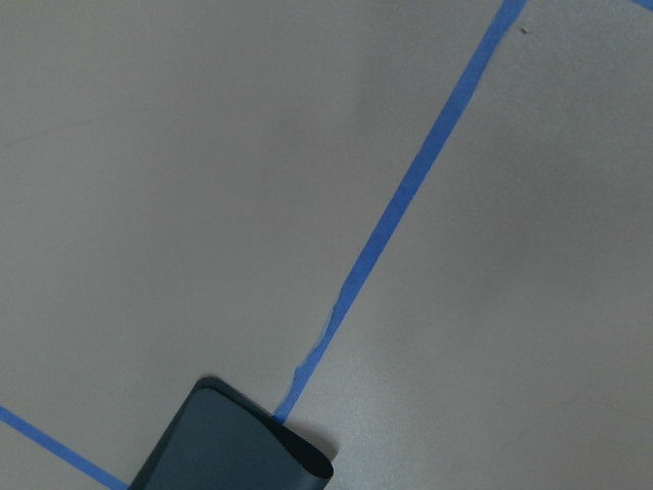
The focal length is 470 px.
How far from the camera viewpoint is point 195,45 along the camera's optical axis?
26.3 centimetres

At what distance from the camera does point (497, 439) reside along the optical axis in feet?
0.885

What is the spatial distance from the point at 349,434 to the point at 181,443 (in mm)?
107

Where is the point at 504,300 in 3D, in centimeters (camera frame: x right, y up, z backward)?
(9.7, -3.1, -25.7)

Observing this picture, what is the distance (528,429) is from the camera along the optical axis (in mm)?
266

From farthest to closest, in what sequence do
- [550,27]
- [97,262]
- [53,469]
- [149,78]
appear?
1. [53,469]
2. [97,262]
3. [149,78]
4. [550,27]

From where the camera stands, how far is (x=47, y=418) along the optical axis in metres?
0.320

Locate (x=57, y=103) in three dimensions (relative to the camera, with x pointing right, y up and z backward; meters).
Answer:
(-0.163, 0.084, -0.284)

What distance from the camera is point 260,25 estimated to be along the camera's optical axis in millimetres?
256

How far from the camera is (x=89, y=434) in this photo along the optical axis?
316 mm

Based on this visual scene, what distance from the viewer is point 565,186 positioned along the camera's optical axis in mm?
243

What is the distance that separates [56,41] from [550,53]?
0.276 m

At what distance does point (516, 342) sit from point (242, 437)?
170 millimetres

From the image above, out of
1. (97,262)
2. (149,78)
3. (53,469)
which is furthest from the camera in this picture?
(53,469)

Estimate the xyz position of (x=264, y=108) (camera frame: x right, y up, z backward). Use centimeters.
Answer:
(-3.5, 7.5, -26.3)

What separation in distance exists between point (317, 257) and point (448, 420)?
12.1 cm

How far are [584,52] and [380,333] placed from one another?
180mm

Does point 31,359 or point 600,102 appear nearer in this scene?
point 600,102

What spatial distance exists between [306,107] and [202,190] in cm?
7.8

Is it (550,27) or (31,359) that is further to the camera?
(31,359)

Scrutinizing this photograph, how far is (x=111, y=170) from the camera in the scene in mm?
284

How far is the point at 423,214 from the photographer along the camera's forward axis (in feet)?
0.844

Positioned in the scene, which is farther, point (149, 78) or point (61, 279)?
point (61, 279)
